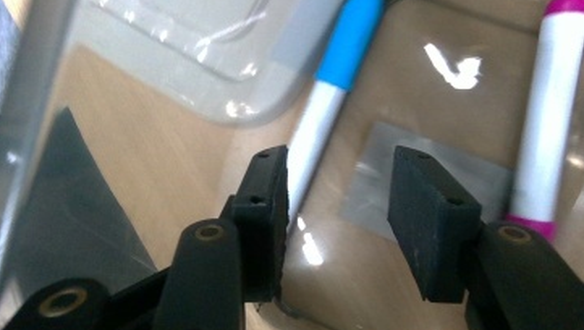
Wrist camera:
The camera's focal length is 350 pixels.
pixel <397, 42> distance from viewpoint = 163 mm.
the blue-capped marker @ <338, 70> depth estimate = 156 mm.
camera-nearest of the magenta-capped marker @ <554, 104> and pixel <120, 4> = The magenta-capped marker @ <554, 104>.
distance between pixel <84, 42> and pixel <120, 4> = 31 mm.
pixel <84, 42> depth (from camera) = 201 mm.
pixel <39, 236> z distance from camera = 227 mm.
